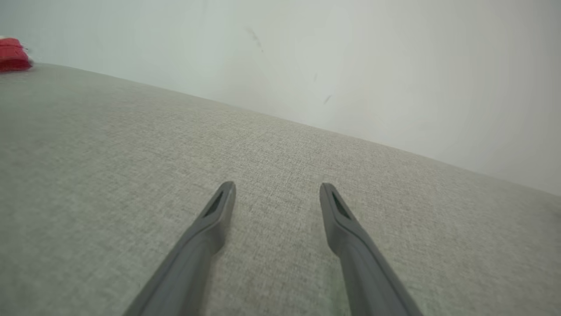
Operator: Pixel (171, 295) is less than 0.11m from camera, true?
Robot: Yep
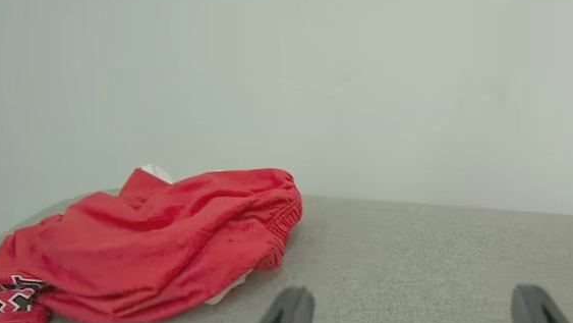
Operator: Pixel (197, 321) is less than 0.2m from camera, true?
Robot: Nope
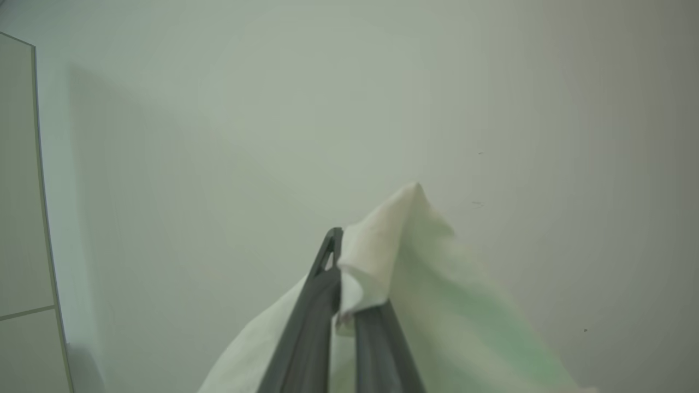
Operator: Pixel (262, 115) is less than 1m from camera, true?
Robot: Yep
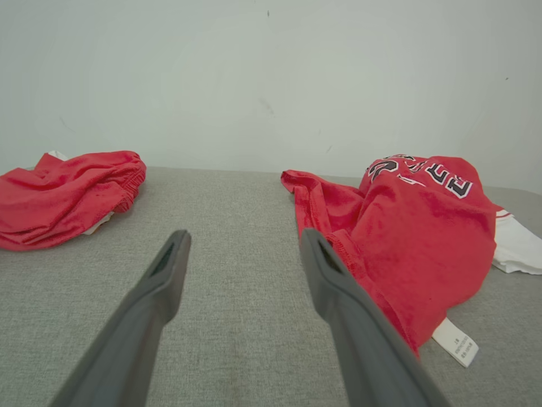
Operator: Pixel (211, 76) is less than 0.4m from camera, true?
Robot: Nope
